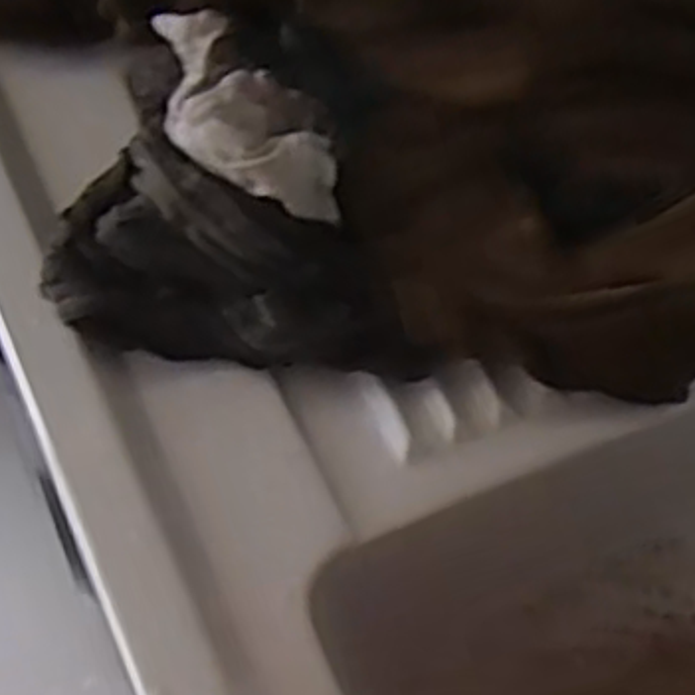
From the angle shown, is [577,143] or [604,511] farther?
[604,511]

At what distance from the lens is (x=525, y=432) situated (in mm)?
425

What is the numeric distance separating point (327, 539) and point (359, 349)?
0.07m

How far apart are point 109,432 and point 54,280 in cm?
5.6

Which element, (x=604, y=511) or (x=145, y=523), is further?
(x=604, y=511)

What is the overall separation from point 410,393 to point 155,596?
120 mm

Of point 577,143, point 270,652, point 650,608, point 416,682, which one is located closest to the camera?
point 270,652

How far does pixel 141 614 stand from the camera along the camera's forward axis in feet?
1.18

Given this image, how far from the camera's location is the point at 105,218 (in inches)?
15.59

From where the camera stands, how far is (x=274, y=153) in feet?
1.24

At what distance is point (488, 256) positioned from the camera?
396mm

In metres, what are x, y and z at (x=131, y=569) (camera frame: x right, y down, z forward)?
(-0.070, 0.072, 0.366)

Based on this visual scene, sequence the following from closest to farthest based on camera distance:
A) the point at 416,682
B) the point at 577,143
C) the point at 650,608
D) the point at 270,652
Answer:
the point at 270,652 < the point at 577,143 < the point at 416,682 < the point at 650,608

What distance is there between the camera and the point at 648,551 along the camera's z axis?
54.3cm

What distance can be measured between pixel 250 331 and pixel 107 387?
0.05 metres

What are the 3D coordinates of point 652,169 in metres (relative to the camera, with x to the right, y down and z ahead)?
(0.101, -0.059, 0.397)

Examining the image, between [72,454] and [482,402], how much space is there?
14.8cm

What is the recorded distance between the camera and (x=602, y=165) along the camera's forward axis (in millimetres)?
399

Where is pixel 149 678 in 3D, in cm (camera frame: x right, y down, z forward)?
(-6.1, 10.2, 35.0)

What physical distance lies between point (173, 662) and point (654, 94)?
24.0 cm

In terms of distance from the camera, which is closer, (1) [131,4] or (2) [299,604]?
(2) [299,604]

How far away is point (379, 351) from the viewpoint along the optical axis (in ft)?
1.35

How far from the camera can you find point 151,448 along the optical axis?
0.39 meters
